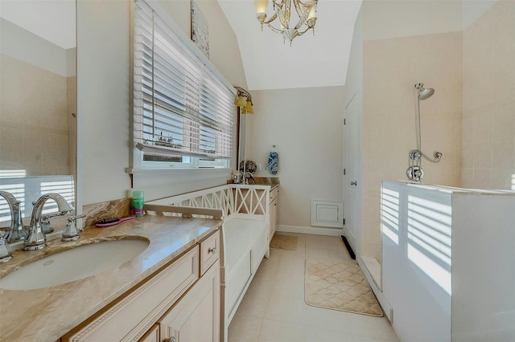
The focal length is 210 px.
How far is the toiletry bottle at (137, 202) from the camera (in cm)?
122.7
